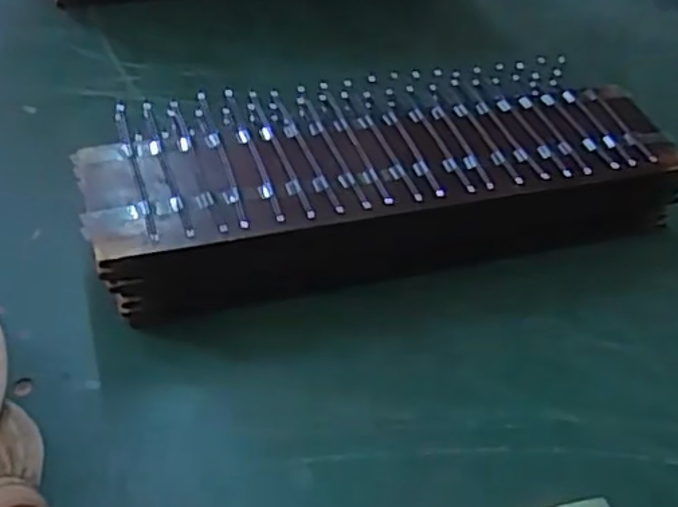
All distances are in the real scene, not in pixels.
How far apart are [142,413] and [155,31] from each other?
10.45 inches

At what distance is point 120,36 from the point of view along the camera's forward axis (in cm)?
46.1

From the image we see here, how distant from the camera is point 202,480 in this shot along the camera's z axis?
279mm

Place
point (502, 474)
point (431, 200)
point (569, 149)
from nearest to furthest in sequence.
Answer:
point (502, 474) → point (431, 200) → point (569, 149)

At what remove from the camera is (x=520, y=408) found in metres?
0.32

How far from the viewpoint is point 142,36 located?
46.3cm

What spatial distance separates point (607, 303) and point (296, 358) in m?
0.15

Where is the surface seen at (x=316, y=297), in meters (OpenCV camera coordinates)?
(-0.010, 0.019, 0.338)

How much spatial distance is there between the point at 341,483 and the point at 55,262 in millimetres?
156

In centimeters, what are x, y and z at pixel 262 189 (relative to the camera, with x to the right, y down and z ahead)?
(-3.1, -2.6, 31.5)

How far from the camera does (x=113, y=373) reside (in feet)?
1.00

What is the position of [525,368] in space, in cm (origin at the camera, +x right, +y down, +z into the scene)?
(7.8, 4.8, 33.1)

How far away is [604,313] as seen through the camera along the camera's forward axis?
1.171 feet

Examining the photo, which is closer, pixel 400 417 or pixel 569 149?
pixel 400 417

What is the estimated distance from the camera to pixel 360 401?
30.9 centimetres

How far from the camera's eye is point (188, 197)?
30.9 centimetres

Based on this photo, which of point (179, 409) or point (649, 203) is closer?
point (179, 409)

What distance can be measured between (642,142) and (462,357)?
0.454 feet

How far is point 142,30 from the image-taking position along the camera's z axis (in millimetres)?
467

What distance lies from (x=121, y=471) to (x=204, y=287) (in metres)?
0.08

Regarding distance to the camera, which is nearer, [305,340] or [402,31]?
[305,340]

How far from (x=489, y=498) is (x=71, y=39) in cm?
34.7

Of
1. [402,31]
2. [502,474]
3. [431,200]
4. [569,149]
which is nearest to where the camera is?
[502,474]
